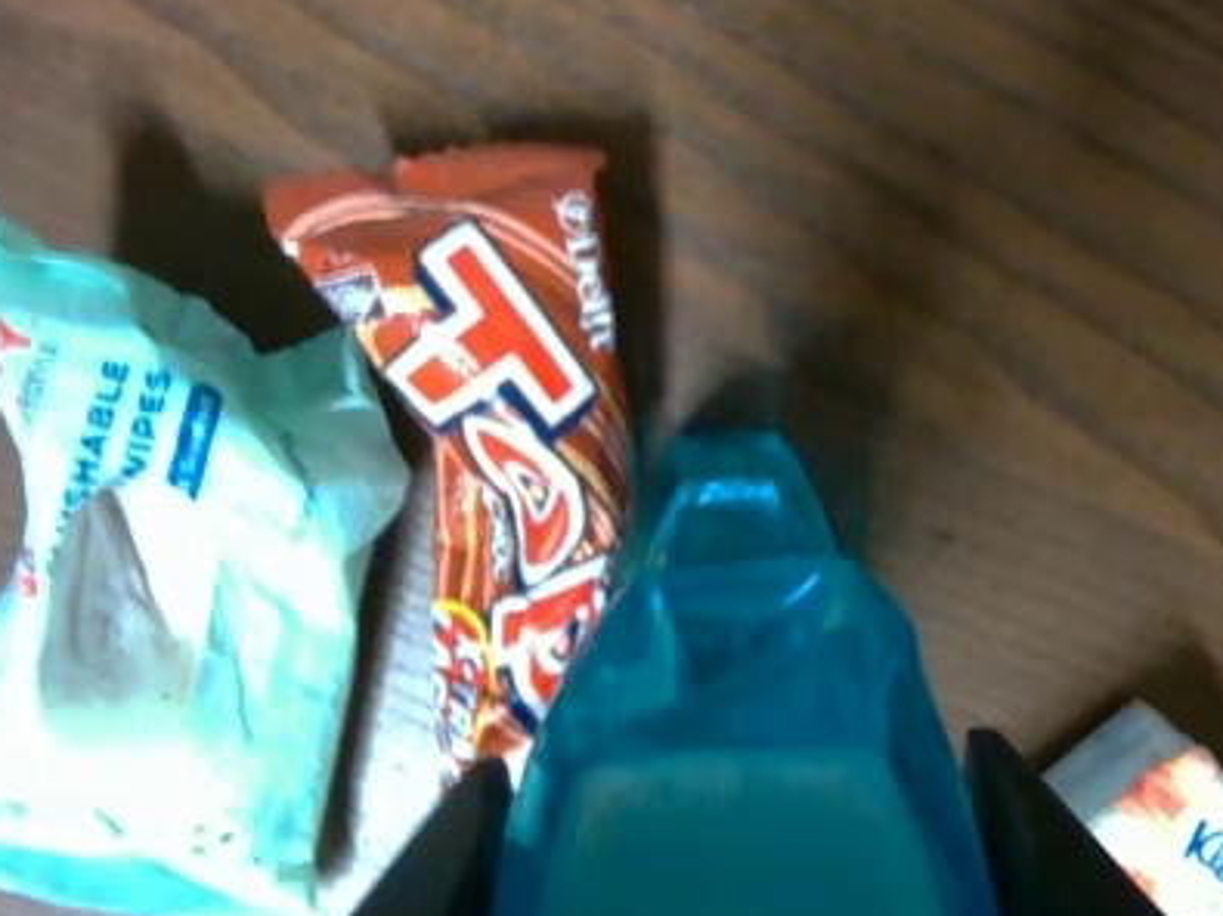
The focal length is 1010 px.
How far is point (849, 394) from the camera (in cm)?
18.9
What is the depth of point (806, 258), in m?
0.186
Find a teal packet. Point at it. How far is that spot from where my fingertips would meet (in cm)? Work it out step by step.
Where the fingertips would meet: pixel (713, 838), depth ≈ 9.5 cm
Teal packet: pixel (94, 769), depth ≈ 15.9 cm
Ahead = object depth − fingertip depth = 15.9 − 9.5 = 6.4 cm
Right of the fingertips ≈ -9.9 cm
Down from the fingertips ≈ 1.3 cm
Straight-line distance = √(ahead² + right² + down²) = √(6.4² + (-9.9)² + 1.3²) = 11.9 cm
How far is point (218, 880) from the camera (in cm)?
17.1
